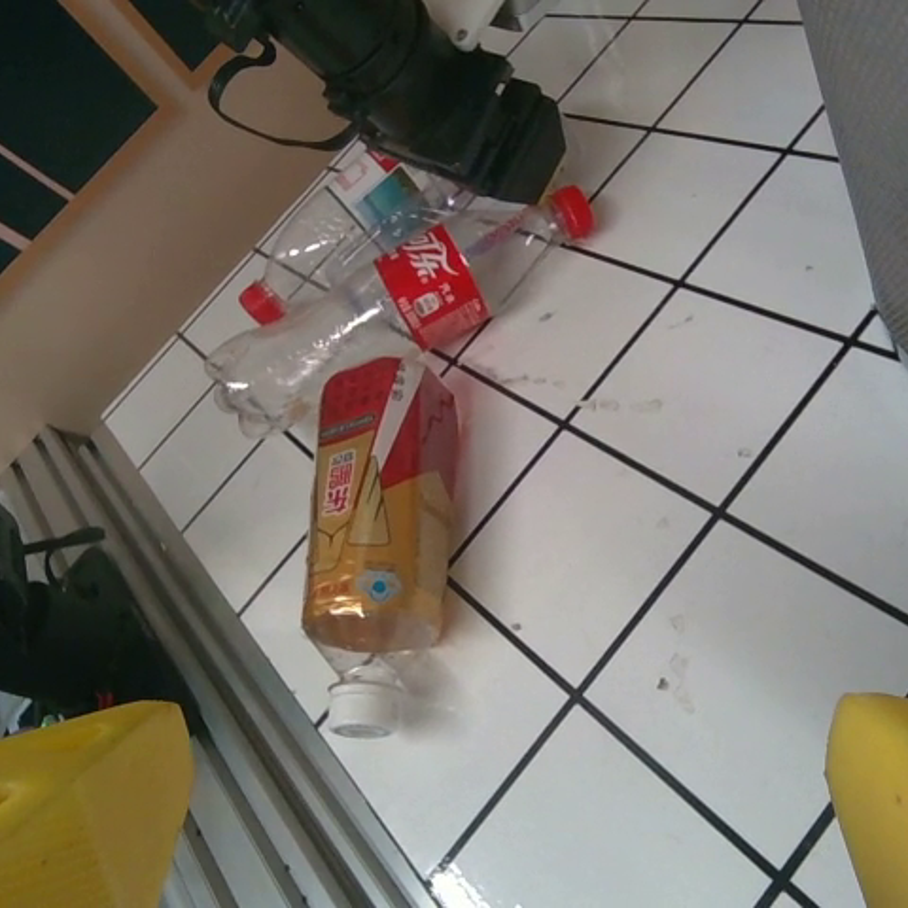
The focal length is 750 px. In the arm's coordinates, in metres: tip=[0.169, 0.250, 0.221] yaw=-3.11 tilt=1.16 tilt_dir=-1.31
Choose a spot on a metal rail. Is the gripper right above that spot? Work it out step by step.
Metal rail: pixel (246, 681)
Where the gripper would land: (803, 905)
Gap right in the picture ≈ -0.264 m
Gap up in the picture ≈ 0.121 m
Picture right, in the arm's axes = (cos(yaw), sin(yaw)) = (cos(-3.11), sin(-3.11)) = (-1.000, -0.032)
Picture up, in the arm's axes = (-sin(yaw), cos(yaw)) = (0.032, -1.000)
Move = gap right × picture right + gap up × picture up = -0.264 × (-1.000, -0.032) + 0.121 × (0.032, -1.000) = (0.268, -0.113) m
New position = tip + move = (0.169, 0.250) + (0.268, -0.113) = (0.437, 0.137) m
Distance to move = √(0.268² + (-0.113)²) = 0.291 m
Lined up (within 0.02 m)? 0.291 ≥ 0.02, so no
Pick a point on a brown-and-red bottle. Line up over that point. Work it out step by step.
Brown-and-red bottle: pixel (379, 528)
Where the gripper would land: (803, 905)
Gap right in the picture ≈ -0.134 m
Gap up in the picture ≈ 0.148 m
Picture right, in the arm's axes = (cos(yaw), sin(yaw)) = (cos(-3.11), sin(-3.11)) = (-1.000, -0.032)
Picture up, in the arm's axes = (-sin(yaw), cos(yaw)) = (0.032, -1.000)
Move = gap right × picture right + gap up × picture up = -0.134 × (-1.000, -0.032) + 0.148 × (0.032, -1.000) = (0.139, -0.144) m
New position = tip + move = (0.169, 0.250) + (0.139, -0.144) = (0.308, 0.106) m
Distance to move = √(0.139² + (-0.144)²) = 0.200 m
Already lined up (within 0.02 m)? 0.200 ≥ 0.02, so no
